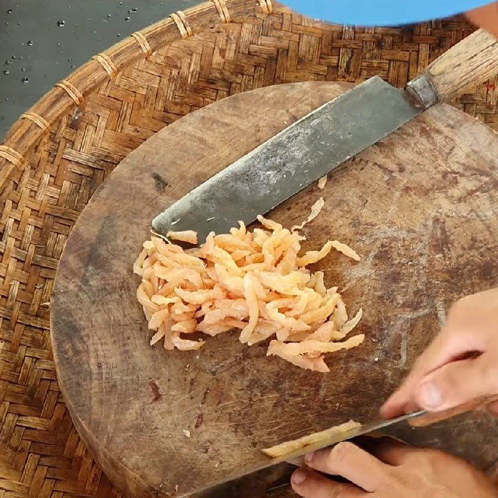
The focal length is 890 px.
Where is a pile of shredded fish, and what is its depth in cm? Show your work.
Location: (245, 292)
Endpoints: (135, 272), (361, 313)
Apparent span = √((361 - 135)² + (313 - 272)²) = 230 px
Real span ≈ 13.7 cm
Distance = focal length · real span / apparent span = 890 · 13.7 / 230 = 53.0 cm
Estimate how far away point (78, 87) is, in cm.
62.6
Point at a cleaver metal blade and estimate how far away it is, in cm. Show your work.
Location: (292, 159)
Endpoints: (161, 233), (406, 93)
Apparent span = √((406 - 161)² + (233 - 93)²) = 282 px
Real span ≈ 18.3 cm
Distance = focal length · real span / apparent span = 890 · 18.3 / 282 = 57.8 cm
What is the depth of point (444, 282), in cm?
55.7
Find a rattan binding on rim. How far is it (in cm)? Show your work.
Location: (37, 120)
Endpoints: (24, 112), (50, 128)
Apparent span = √((50 - 24)² + (128 - 112)²) = 31 px
Real span ≈ 2.0 cm
Distance = focal length · real span / apparent span = 890 · 2.0 / 31 = 57.4 cm
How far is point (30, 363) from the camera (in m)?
0.58
